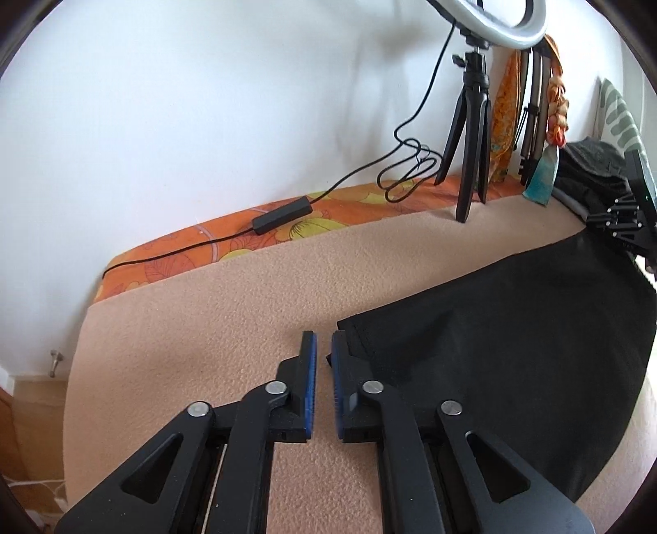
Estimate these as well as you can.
Determine whether pixel [274, 107] or the pants at [513, 349] is closer to the camera.
Answer: the pants at [513, 349]
Estimate the distance between the camera and pixel [403, 254]. Use centimeters.
Answer: 23.2 centimetres
Tell me the distance from the camera to the blanket at [205, 329]. Use centimeters.
Answer: 18.9 centimetres
Does the gap between the lens and pixel [279, 236] exceed 18 centimetres?
Answer: yes
I need to know if pixel [153, 183] is closer than 10 centimetres to the camera.
Answer: no
What depth would a depth sensor at the camera report for pixel [372, 487]? Use centimeters.
Answer: 10.2 centimetres
Now determine: pixel [395, 311] or pixel [449, 192], which is farther from the camera?
Answer: pixel [449, 192]
